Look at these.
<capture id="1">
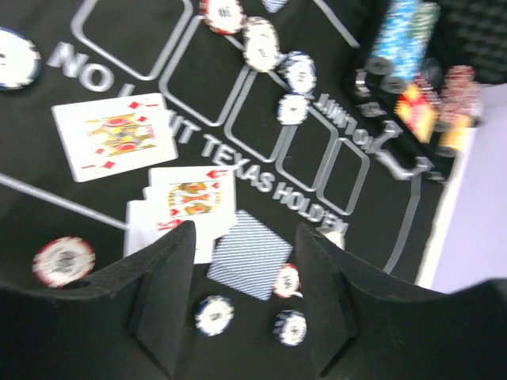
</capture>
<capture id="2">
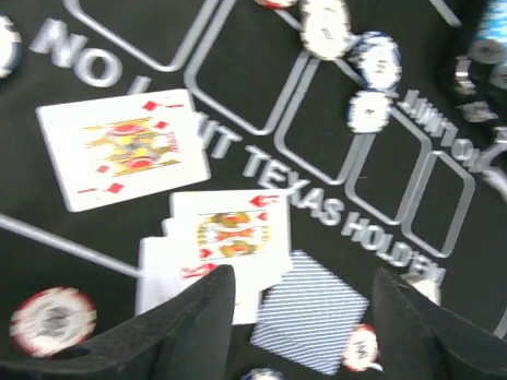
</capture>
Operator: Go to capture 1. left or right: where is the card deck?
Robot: left
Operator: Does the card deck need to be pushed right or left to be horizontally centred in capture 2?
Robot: right
